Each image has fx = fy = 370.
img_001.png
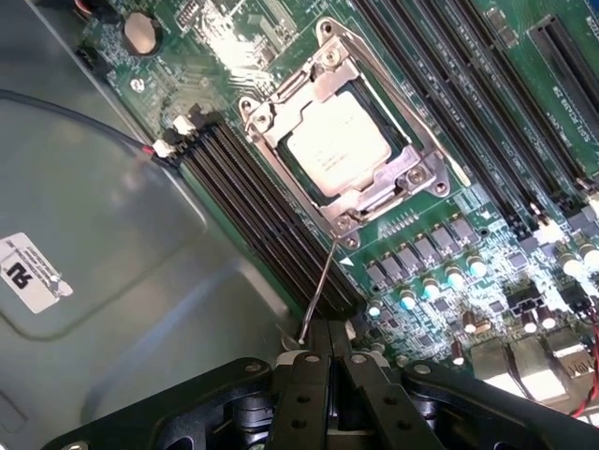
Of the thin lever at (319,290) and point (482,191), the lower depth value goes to point (482,191).
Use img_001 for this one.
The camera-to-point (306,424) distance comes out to 7 cm.
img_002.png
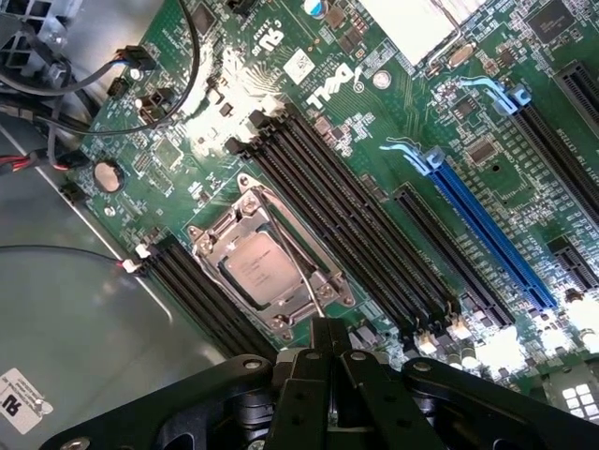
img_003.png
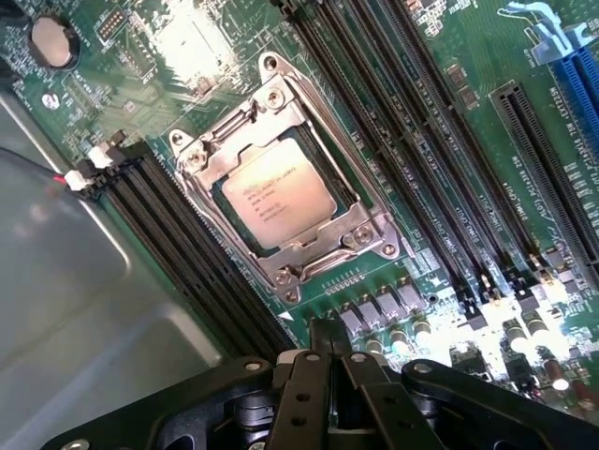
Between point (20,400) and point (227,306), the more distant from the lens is point (227,306).
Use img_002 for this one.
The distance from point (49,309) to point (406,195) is 22 cm.
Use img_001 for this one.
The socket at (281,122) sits 19 cm from the camera.
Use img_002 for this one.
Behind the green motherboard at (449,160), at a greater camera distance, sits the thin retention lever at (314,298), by 5 cm.
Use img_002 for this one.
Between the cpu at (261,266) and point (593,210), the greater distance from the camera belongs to the cpu at (261,266).
